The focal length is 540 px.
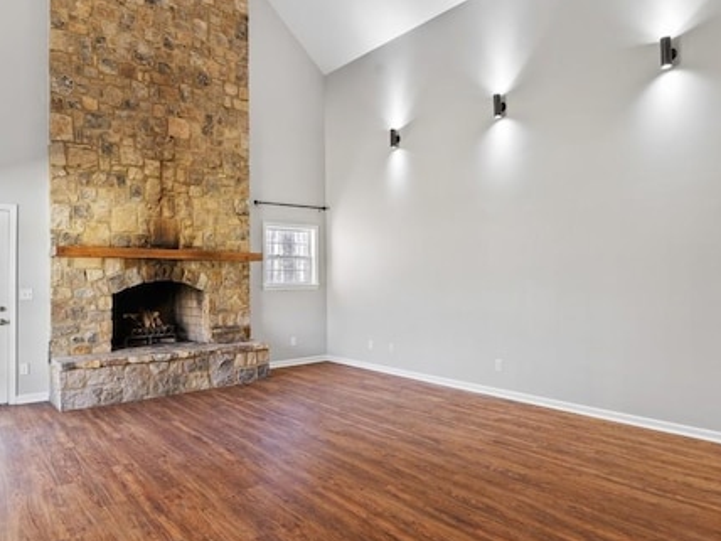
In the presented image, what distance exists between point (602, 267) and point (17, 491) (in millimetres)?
4763

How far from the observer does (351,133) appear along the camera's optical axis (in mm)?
7458

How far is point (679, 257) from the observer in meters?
4.42

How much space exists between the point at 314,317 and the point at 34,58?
4655mm

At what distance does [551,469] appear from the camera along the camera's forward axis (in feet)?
12.0

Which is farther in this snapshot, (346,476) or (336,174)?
(336,174)

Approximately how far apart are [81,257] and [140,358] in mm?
1246

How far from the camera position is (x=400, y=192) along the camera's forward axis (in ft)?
22.3

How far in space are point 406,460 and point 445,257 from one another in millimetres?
2954

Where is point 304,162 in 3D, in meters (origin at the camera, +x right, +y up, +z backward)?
(-0.83, 1.56, -7.67)

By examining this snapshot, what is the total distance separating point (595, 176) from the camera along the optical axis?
16.2 feet

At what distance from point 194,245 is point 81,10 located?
285 cm

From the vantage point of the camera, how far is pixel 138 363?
17.9 ft

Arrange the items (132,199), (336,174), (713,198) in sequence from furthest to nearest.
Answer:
(336,174) > (132,199) > (713,198)

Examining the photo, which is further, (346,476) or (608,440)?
(608,440)

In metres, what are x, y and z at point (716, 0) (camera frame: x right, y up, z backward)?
(2.64, 2.01, -4.18)

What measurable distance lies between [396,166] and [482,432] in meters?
3.59

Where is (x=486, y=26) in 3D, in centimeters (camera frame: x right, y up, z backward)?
(132, 260, -578)

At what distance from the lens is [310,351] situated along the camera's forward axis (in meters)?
7.70

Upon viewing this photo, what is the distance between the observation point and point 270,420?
473 centimetres

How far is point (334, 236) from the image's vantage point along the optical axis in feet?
25.3

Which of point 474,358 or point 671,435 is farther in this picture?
point 474,358

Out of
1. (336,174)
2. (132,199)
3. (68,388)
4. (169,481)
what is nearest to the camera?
(169,481)
